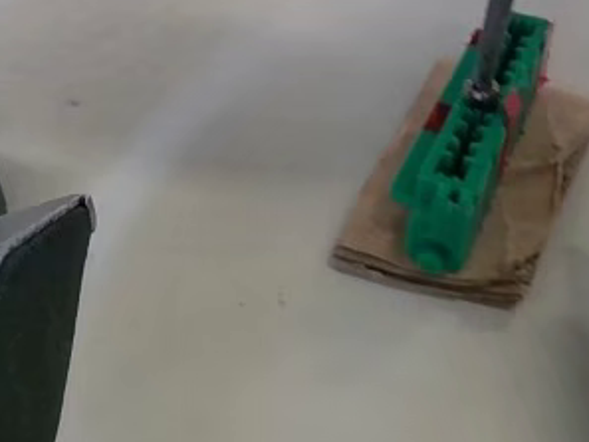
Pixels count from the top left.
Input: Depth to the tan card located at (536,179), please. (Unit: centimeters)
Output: 12.2 cm.
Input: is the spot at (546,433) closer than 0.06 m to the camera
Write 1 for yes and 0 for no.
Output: 0
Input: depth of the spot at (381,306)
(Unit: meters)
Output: 0.107 m.
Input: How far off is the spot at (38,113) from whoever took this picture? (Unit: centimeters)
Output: 13.0 cm.
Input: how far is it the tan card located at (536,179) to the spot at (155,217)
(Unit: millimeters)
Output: 59 mm.
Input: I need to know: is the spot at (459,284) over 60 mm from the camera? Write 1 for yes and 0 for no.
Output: 1
